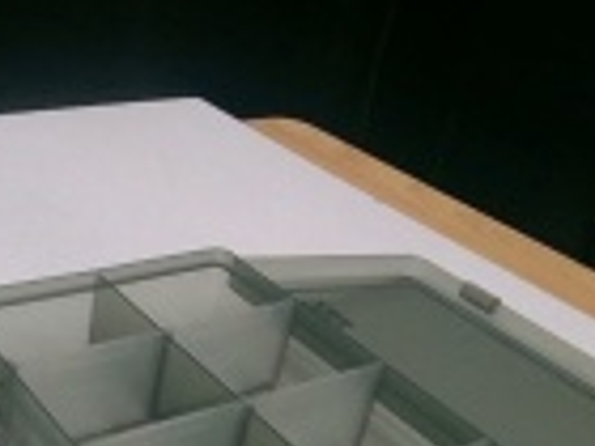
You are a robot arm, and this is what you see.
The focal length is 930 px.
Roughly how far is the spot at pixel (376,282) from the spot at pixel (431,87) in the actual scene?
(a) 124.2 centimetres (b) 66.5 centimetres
a

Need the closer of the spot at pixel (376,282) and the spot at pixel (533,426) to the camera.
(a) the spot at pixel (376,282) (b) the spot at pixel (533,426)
b

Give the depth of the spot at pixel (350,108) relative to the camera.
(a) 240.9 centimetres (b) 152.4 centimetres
b

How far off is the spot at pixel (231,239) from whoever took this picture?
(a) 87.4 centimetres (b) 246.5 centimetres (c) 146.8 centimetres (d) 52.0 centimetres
d

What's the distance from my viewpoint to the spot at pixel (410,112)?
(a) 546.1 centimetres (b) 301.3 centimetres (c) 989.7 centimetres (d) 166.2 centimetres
d

